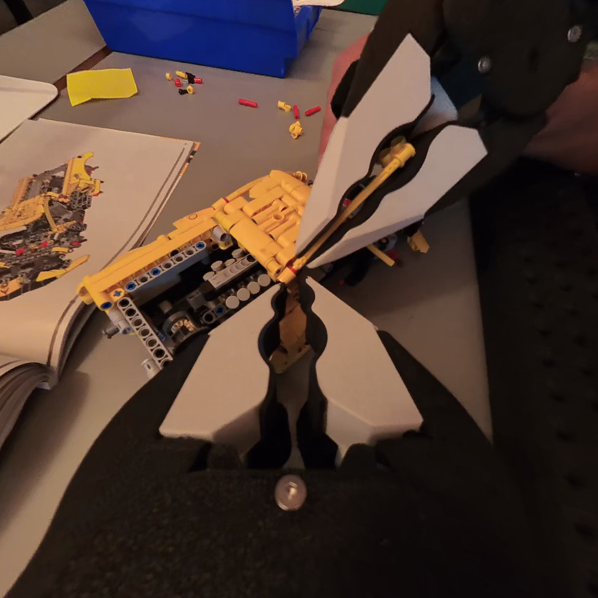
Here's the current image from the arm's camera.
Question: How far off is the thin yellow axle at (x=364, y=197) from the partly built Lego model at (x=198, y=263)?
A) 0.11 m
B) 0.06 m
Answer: A

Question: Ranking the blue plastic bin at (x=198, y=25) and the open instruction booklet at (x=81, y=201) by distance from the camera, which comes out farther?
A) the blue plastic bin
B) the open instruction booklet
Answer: A

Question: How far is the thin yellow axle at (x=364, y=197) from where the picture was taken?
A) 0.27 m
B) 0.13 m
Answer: B

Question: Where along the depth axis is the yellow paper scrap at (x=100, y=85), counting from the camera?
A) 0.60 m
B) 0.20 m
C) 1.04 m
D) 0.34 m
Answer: D

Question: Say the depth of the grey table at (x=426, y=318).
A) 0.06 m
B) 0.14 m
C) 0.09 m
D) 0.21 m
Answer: D

